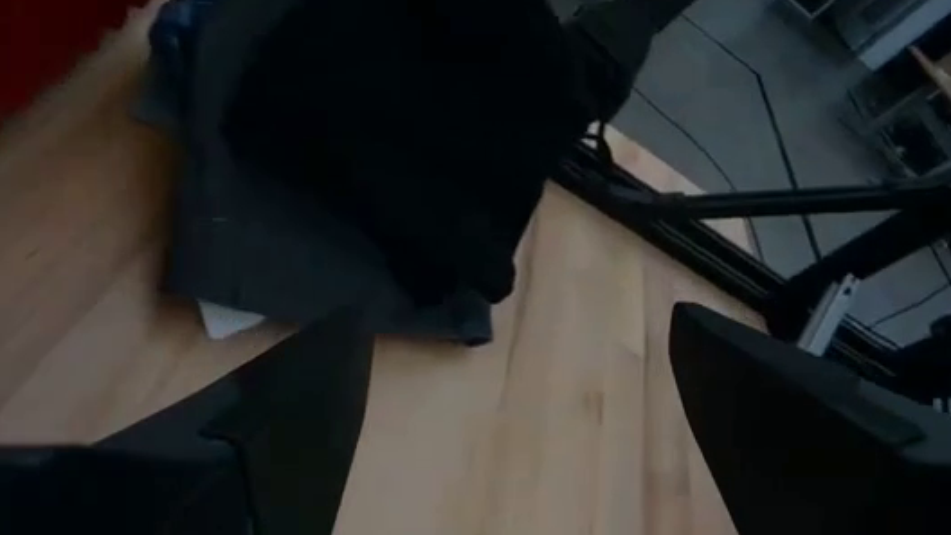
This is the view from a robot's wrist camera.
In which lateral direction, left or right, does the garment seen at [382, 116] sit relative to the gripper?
From what I can see, left.

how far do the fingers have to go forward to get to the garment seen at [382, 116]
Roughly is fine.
I'd say 24 cm.

